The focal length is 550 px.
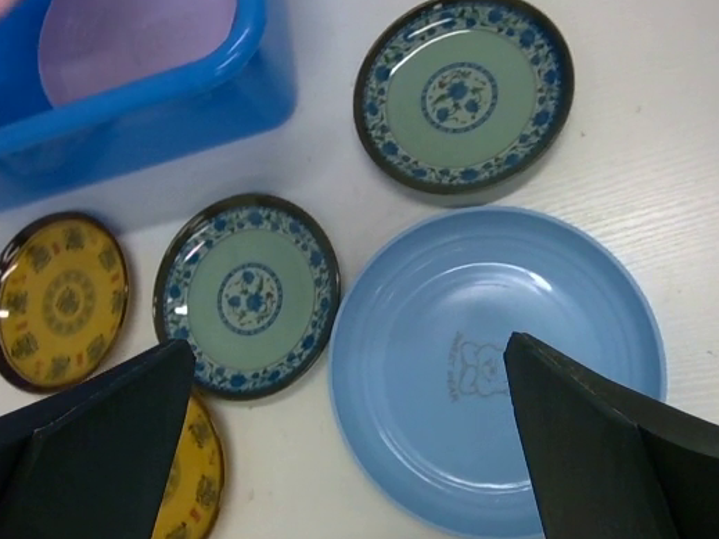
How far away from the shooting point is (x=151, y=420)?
0.121m

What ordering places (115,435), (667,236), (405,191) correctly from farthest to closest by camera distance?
(405,191) → (667,236) → (115,435)

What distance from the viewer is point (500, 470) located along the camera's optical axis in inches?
13.60

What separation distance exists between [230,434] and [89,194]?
25.1 centimetres

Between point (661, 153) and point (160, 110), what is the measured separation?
12.98 inches

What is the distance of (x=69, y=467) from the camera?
0.088 m

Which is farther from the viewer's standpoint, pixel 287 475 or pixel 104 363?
pixel 104 363

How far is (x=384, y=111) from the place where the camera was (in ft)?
1.368

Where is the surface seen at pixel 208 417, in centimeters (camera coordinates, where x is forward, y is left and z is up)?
(39.8, 11.0, -10.8)

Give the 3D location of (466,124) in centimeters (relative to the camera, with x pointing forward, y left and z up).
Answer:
(39.8, -7.8, 10.6)

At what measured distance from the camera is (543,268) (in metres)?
0.360

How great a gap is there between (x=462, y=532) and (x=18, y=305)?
1.359ft

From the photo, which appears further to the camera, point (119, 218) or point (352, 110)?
point (119, 218)

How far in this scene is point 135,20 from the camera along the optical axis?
1.576 feet

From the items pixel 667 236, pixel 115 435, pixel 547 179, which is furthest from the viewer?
pixel 547 179

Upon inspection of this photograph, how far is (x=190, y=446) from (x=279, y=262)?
0.153m

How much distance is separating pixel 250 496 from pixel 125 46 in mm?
389

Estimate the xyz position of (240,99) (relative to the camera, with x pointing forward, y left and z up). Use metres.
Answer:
(0.375, 0.081, 0.116)

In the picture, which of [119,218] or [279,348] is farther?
[119,218]

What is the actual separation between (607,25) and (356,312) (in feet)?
0.886

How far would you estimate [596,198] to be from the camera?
363mm

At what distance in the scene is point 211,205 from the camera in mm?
428

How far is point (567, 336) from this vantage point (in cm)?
35.0
